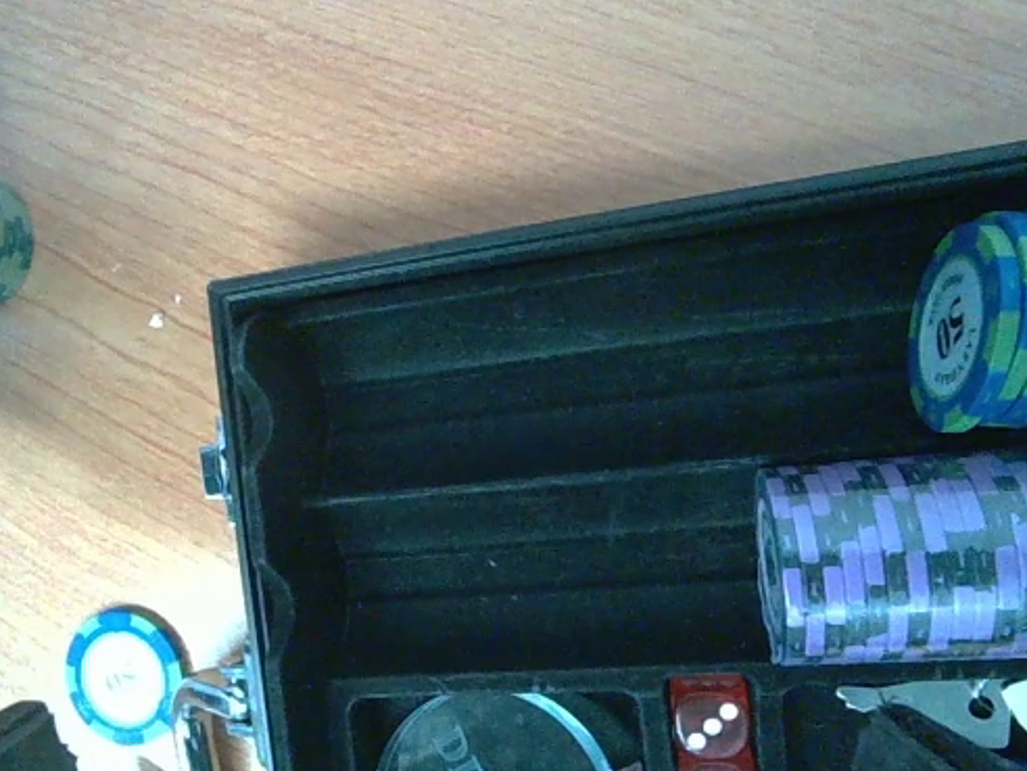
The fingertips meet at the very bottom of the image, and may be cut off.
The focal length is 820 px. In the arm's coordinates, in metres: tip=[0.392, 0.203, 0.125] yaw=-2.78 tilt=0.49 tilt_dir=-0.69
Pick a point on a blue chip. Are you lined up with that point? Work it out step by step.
Blue chip: pixel (126, 665)
Where the gripper would land: (572, 588)
Offset right in the picture ≈ -0.130 m
Offset up in the picture ≈ -0.032 m
Picture right, in the arm's axes = (cos(yaw), sin(yaw)) = (cos(-2.78), sin(-2.78)) = (-0.935, -0.354)
Picture up, in the arm's axes = (-sin(yaw), cos(yaw)) = (0.354, -0.935)
Move = offset right · picture right + offset up · picture up = -0.130 · (-0.935, -0.354) + (-0.032) · (0.354, -0.935) = (0.110, 0.076) m
New position = tip + move = (0.392, 0.203) + (0.110, 0.076) = (0.502, 0.279) m
Length of the move = √(0.110² + 0.076²) = 0.134 m
Lined up (within 0.02 m)? 0.134 ≥ 0.02, so no
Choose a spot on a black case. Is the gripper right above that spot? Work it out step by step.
Black case: pixel (497, 441)
Where the gripper would land: (572, 588)
Offset right in the picture ≈ -0.018 m
Offset up in the picture ≈ 0.034 m
Picture right, in the arm's axes = (cos(yaw), sin(yaw)) = (cos(-2.78), sin(-2.78)) = (-0.935, -0.354)
Picture up, in the arm's axes = (-sin(yaw), cos(yaw)) = (0.354, -0.935)
Move = offset right · picture right + offset up · picture up = -0.018 · (-0.935, -0.354) + 0.034 · (0.354, -0.935) = (0.029, -0.025) m
New position = tip + move = (0.392, 0.203) + (0.029, -0.025) = (0.421, 0.178) m
Length of the move = √(0.029² + (-0.025)²) = 0.038 m
Lined up (within 0.02 m)? 0.038 ≥ 0.02, so no
